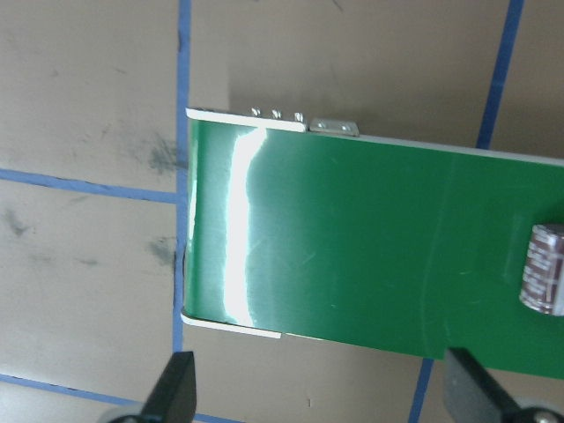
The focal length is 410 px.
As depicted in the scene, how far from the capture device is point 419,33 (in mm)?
301

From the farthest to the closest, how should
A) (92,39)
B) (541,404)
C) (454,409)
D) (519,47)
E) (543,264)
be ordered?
(541,404)
(92,39)
(519,47)
(543,264)
(454,409)

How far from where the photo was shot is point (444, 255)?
0.276m

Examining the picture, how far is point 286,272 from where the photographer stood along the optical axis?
0.964 ft

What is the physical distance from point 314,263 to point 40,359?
34.5cm

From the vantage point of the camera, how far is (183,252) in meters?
0.379

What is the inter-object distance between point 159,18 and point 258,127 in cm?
13.9

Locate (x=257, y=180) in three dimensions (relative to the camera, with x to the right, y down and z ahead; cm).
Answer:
(-1.9, -2.1, 27.8)

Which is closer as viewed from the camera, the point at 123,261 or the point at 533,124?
the point at 533,124

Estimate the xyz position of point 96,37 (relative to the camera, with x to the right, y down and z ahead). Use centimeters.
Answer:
(-15.5, -14.2, 33.2)

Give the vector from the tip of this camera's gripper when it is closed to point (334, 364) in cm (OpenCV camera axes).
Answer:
(3.5, 9.0, 23.3)

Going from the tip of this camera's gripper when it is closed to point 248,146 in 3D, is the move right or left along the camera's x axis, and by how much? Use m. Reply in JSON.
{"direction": "left", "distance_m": 0.037}

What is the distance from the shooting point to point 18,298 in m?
0.419

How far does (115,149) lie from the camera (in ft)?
1.176

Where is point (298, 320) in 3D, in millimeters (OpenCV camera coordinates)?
(9, 81, 302)

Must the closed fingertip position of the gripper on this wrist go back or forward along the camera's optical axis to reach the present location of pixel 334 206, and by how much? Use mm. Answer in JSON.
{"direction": "forward", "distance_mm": 116}

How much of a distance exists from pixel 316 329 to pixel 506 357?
0.135 metres

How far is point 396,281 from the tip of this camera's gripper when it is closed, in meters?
0.141

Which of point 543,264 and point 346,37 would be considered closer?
point 543,264

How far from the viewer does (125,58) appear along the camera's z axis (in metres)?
0.334

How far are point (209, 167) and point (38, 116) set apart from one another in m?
0.192

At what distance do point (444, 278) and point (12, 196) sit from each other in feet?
1.273

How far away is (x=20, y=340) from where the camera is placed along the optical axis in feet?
1.428

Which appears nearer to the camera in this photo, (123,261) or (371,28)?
(371,28)

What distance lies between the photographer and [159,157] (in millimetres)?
355

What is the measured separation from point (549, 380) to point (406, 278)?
20.9cm

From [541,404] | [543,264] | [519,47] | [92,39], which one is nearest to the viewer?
[543,264]
